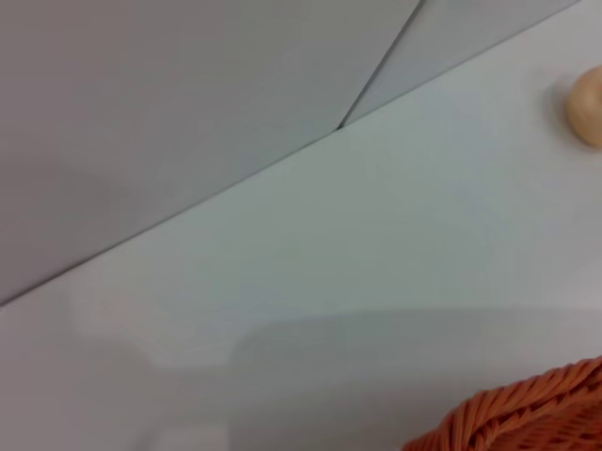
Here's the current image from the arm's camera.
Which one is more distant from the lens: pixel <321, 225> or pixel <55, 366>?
pixel <321, 225>
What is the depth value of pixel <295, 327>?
13.0 inches
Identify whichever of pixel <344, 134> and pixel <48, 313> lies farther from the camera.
pixel <344, 134>
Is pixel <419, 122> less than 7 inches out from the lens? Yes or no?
no
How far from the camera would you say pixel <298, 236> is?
13.9 inches
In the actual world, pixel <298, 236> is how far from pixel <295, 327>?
2.3 inches
